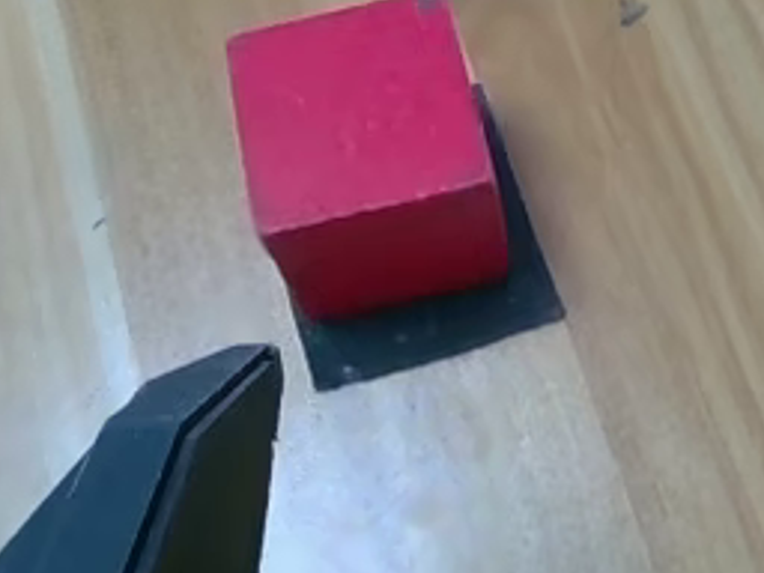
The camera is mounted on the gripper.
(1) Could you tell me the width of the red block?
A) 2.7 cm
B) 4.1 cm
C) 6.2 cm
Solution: B)
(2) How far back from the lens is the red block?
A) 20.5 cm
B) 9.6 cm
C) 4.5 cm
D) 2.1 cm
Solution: A)
